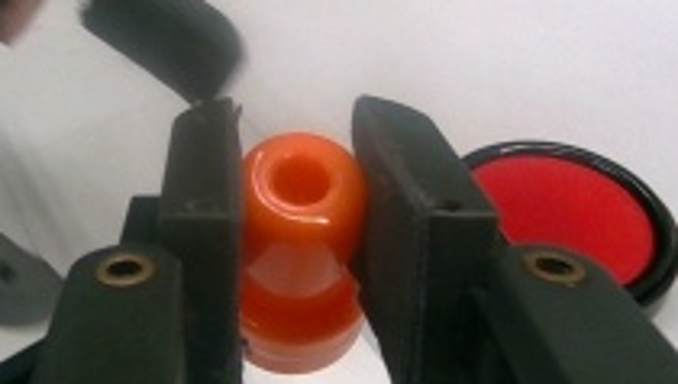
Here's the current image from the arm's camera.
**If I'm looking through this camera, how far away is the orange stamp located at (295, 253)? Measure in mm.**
It's 87 mm away.

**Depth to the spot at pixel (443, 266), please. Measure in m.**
Its depth is about 0.074 m.

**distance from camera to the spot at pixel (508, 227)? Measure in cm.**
The depth is 21.5 cm.

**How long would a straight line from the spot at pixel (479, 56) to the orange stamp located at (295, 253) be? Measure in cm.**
The distance is about 23.1 cm.

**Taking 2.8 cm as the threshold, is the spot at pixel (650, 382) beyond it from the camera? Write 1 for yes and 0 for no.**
1

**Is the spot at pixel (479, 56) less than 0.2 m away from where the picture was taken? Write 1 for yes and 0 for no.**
0

